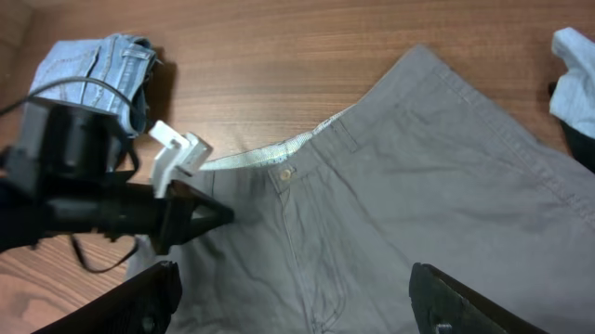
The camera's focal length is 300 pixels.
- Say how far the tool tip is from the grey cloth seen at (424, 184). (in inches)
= 11.2
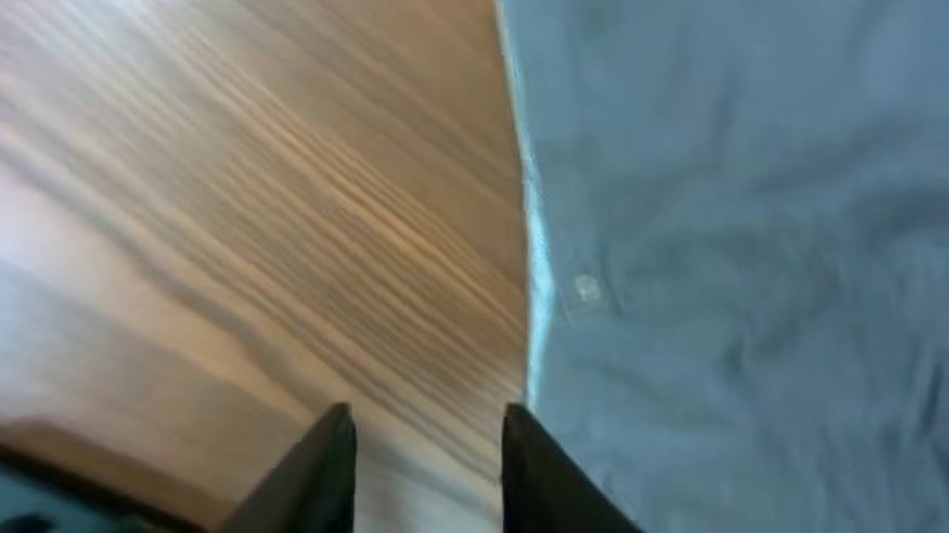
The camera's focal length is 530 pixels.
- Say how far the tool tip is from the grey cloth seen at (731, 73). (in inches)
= 14.0
